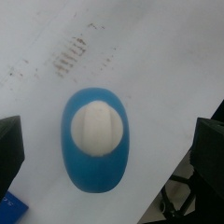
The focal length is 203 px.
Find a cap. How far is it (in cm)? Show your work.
Pixel: (96, 127)
Edge pixels: (78, 110), (115, 147)
Size in the image = √((115 - 78)² + (147 - 110)²) = 52 px
True size ≈ 3.2 cm
Distance from the camera = focal length · true size / size in the image = 203 · 3.2 / 52 = 12.5 cm
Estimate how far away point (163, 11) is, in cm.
33.9
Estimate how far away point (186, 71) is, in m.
0.326
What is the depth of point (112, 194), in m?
0.301
